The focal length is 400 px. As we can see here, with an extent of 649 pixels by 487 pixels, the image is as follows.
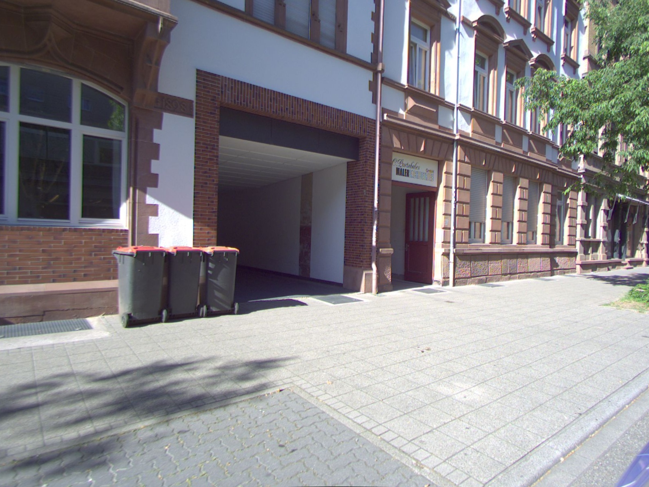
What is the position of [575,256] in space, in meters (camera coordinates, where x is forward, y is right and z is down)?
(16.80, 10.73, 0.55)

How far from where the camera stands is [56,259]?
5914mm

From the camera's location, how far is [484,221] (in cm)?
1273

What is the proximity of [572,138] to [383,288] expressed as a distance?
6.24 meters

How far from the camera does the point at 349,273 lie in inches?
388

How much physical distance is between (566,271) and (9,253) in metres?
17.6

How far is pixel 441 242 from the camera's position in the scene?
11262 millimetres

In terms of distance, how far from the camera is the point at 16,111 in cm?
633

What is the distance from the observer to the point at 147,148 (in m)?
6.49

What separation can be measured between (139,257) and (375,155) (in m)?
5.76

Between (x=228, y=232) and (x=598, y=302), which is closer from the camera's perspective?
(x=598, y=302)

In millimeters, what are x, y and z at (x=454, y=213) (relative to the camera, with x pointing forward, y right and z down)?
(11275, 3688, -809)

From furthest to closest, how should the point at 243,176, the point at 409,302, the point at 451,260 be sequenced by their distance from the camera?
1. the point at 243,176
2. the point at 451,260
3. the point at 409,302

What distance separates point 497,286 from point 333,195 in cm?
522

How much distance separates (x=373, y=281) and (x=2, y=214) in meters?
6.84

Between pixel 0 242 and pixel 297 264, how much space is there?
734 centimetres

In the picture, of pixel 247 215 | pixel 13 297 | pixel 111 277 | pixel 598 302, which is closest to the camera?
pixel 13 297

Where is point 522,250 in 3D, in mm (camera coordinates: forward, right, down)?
(13768, 6915, 231)

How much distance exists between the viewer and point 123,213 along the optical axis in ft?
21.5

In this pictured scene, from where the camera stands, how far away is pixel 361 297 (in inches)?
332

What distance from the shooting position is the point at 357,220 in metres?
9.62

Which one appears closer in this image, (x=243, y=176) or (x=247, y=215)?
(x=243, y=176)

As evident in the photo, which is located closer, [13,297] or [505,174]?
[13,297]
